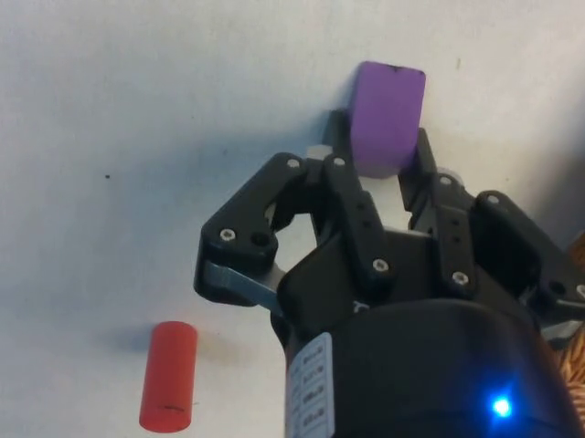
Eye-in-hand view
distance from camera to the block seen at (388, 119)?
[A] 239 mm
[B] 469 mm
[A] 239 mm
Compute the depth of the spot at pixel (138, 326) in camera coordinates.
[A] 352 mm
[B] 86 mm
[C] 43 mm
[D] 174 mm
[A] 352 mm
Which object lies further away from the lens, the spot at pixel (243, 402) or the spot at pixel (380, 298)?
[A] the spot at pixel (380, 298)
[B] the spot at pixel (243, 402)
[B] the spot at pixel (243, 402)
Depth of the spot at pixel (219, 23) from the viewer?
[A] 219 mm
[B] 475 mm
[A] 219 mm
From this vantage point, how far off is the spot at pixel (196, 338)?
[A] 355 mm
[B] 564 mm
[A] 355 mm
